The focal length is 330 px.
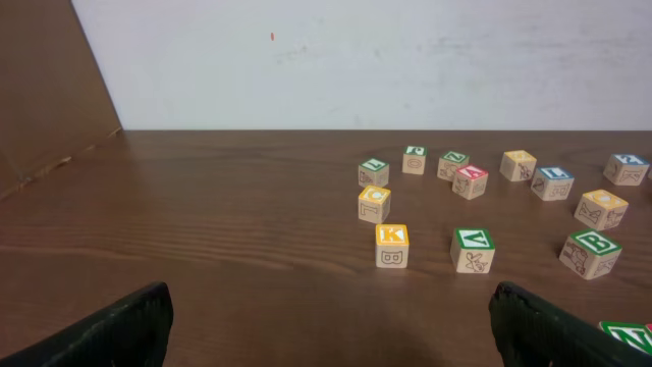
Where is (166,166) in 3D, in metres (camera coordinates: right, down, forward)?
(-0.262, -0.028, 0.534)

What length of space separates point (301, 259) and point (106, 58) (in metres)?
0.57

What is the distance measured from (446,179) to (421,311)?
0.727 ft

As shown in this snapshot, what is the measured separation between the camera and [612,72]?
1.699 feet

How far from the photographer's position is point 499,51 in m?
0.52

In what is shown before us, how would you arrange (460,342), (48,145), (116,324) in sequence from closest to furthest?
(116,324) → (460,342) → (48,145)

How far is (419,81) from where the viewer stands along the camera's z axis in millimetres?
563

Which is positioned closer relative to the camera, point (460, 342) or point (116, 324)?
point (116, 324)

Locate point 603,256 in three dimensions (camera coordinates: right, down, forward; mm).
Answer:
(237, 63, 282)

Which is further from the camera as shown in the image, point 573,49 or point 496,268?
point 573,49

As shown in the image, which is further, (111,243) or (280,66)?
(280,66)

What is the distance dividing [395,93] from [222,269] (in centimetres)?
41.4

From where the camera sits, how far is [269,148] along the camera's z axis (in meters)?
0.57

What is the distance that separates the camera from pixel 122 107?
0.67 m

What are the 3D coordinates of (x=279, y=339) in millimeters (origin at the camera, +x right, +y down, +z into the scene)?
(-39, 125, 264)

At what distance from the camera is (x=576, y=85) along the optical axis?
533 millimetres

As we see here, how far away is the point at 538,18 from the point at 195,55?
1.855 feet

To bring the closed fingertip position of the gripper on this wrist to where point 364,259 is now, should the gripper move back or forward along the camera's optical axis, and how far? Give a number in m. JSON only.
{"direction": "forward", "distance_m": 0.239}

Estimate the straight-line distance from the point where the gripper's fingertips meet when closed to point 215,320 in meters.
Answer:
0.23

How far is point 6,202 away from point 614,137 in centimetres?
94.0

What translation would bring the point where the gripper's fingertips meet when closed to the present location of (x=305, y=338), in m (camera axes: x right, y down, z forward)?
(-0.018, 0.090, 0.168)

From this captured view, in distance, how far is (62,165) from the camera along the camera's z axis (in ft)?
1.83

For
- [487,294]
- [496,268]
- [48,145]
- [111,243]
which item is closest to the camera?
[487,294]

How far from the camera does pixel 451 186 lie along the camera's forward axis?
440 millimetres

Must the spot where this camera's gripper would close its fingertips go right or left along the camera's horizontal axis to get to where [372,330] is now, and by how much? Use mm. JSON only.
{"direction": "right", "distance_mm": 36}

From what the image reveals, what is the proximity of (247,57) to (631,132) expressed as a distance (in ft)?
2.19

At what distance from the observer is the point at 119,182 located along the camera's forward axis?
49.6cm
